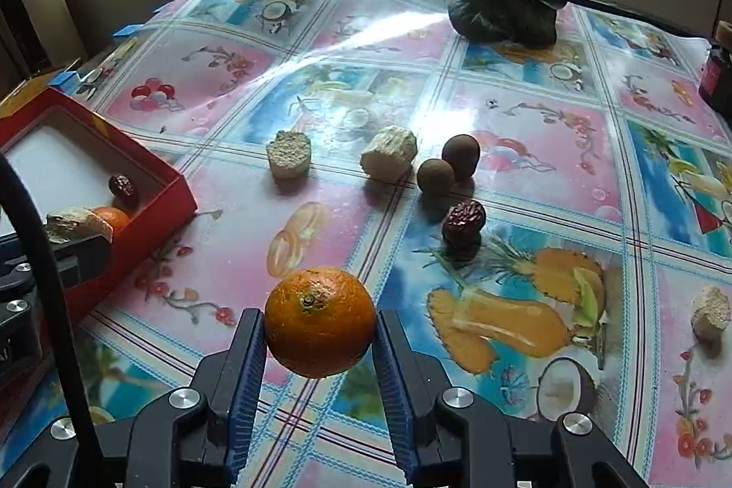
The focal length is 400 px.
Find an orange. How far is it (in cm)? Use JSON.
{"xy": [317, 311], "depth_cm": 10.9}
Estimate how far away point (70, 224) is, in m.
0.15
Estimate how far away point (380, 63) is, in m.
0.34
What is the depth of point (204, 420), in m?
0.07
